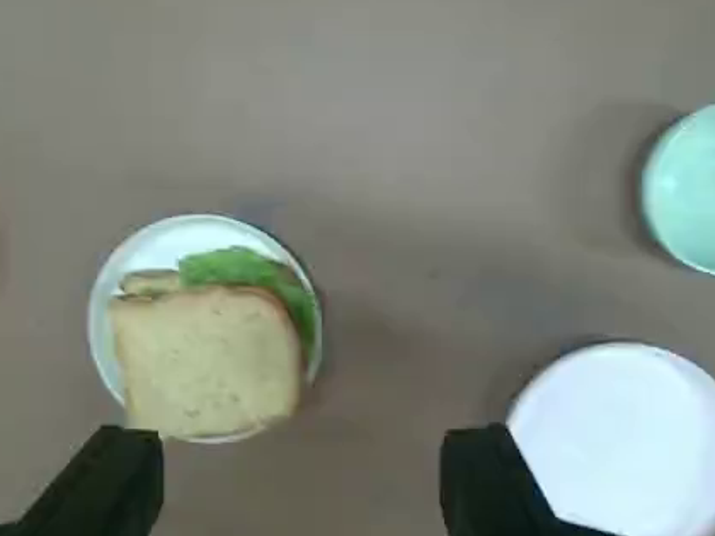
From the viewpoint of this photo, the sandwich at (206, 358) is 48 cm away.
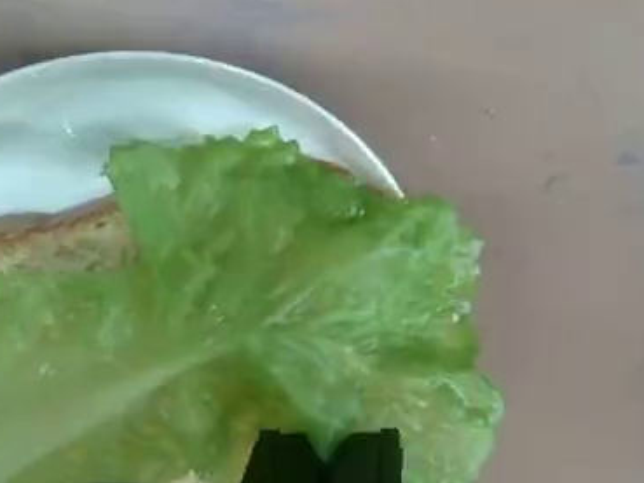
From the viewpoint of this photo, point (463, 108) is 23 cm away.
